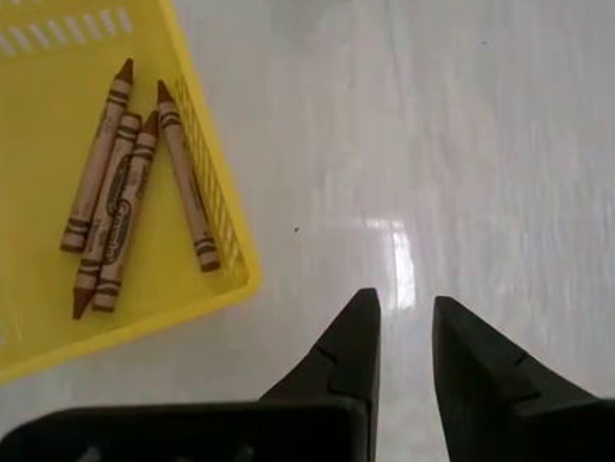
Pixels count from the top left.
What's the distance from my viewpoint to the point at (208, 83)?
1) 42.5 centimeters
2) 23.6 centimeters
2
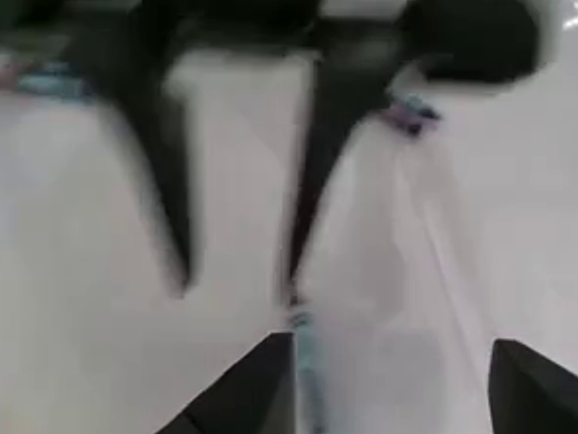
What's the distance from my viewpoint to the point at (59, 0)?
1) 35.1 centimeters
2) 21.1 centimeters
2
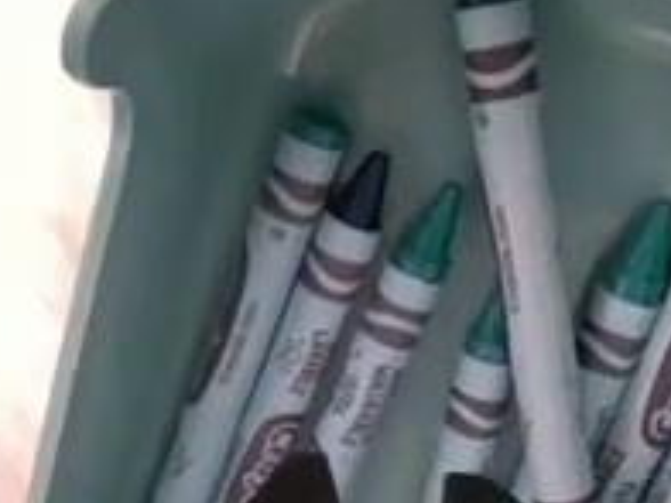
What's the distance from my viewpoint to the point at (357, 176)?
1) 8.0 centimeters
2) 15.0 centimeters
2
